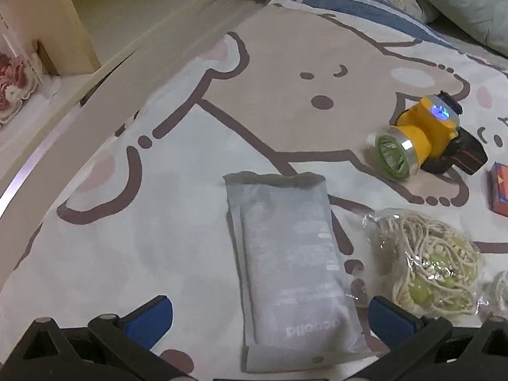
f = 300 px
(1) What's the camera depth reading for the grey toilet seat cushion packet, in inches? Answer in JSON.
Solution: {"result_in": 7.1}
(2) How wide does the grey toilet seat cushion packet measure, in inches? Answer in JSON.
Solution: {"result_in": 2.7}
